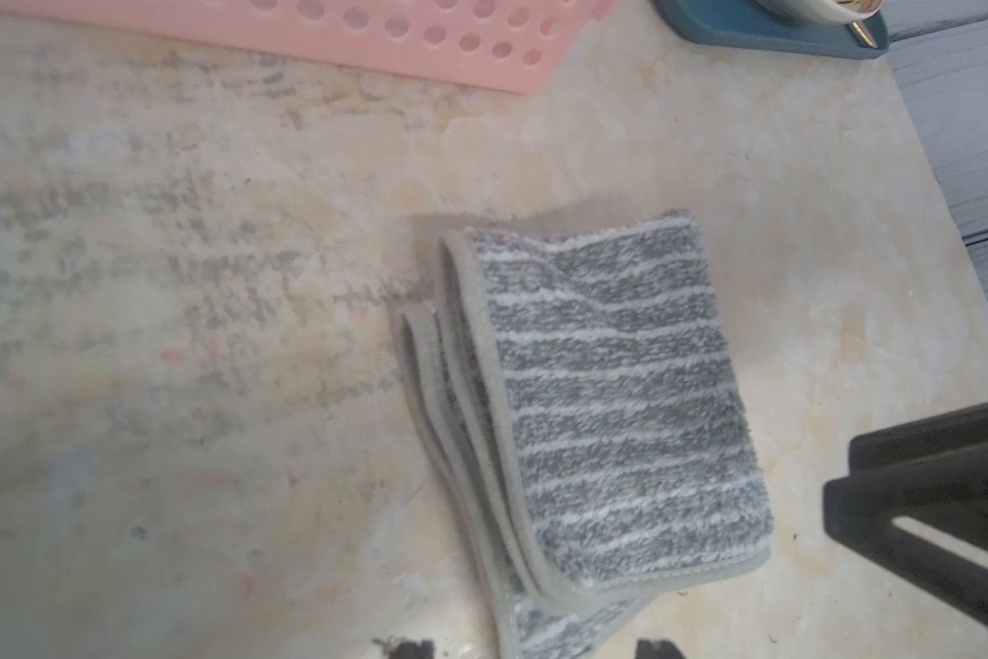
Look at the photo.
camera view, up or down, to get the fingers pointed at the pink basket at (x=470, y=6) Go up.
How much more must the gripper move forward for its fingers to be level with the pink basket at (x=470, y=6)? 146 millimetres more.
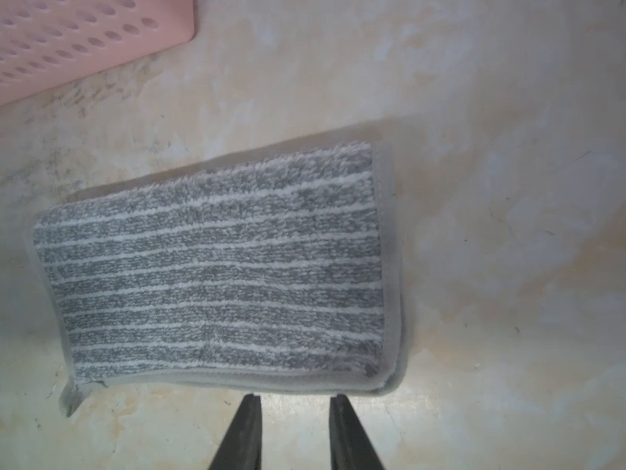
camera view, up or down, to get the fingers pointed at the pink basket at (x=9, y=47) Go up.
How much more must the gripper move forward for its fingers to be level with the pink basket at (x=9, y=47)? 139 millimetres more.
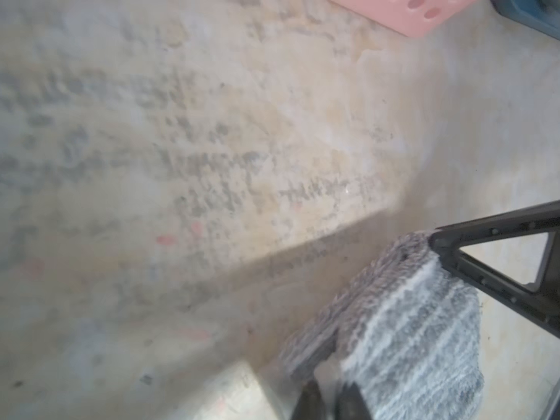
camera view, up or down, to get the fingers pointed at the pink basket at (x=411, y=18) Go up.
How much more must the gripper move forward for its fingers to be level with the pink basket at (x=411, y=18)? 110 millimetres more.
